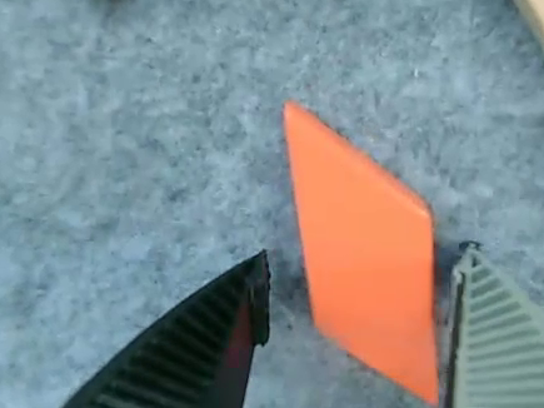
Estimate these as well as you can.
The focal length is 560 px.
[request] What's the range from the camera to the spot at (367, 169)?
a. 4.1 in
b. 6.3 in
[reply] a. 4.1 in
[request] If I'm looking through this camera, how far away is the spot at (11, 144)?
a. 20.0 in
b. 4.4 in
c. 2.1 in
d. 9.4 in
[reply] b. 4.4 in
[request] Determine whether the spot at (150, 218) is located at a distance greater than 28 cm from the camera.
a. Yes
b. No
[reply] b. No
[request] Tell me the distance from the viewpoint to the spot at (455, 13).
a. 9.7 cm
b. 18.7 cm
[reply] a. 9.7 cm
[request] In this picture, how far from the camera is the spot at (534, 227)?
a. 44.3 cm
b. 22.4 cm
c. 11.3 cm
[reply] c. 11.3 cm
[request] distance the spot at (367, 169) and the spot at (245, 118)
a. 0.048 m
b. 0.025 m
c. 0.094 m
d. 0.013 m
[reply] b. 0.025 m
